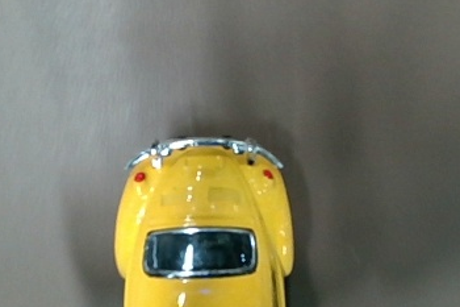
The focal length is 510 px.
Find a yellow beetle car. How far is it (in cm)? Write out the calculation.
Pixel: (203, 241)
Edges: (125, 297), (284, 297)
Apparent size = 284 − 125 = 159 px
True size ≈ 4.0 cm
Depth = focal length × true size / apparent size = 510 × 4.0 / 159 = 12.8 cm
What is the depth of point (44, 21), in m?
0.14
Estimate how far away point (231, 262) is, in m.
0.12
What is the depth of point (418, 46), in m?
0.14
